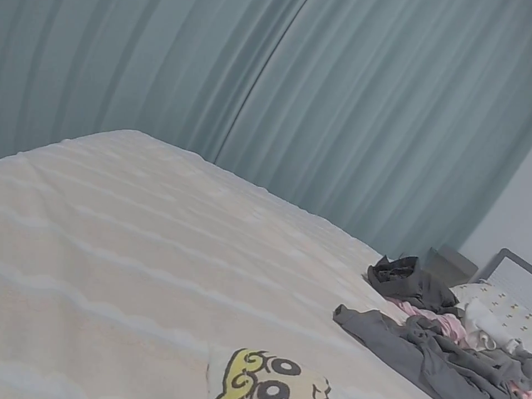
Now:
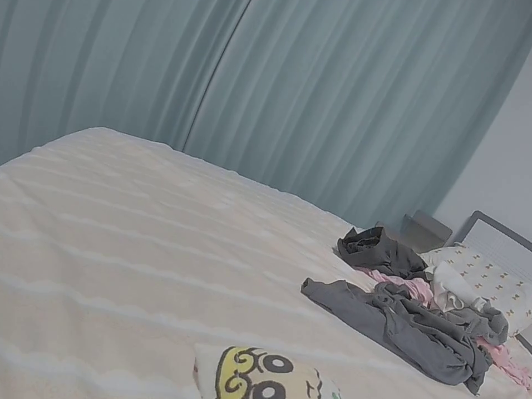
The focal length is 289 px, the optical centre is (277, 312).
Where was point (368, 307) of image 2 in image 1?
[404, 342]
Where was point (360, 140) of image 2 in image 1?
[392, 168]
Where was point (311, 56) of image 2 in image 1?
[350, 80]
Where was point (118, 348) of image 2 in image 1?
[120, 367]
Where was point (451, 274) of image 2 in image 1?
[483, 312]
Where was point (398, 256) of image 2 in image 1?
[430, 289]
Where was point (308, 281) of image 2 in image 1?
[341, 309]
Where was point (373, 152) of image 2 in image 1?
[404, 181]
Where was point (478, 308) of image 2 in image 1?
[510, 350]
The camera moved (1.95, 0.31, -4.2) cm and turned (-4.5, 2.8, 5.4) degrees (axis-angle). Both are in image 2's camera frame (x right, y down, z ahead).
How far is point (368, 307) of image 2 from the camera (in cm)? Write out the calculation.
In image 1: (404, 342)
Lens distortion: too large to triangulate
Estimated depth ~ 43.1 cm
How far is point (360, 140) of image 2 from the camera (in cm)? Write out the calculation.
In image 1: (392, 168)
Lens distortion: too large to triangulate
Estimated depth ~ 137.6 cm
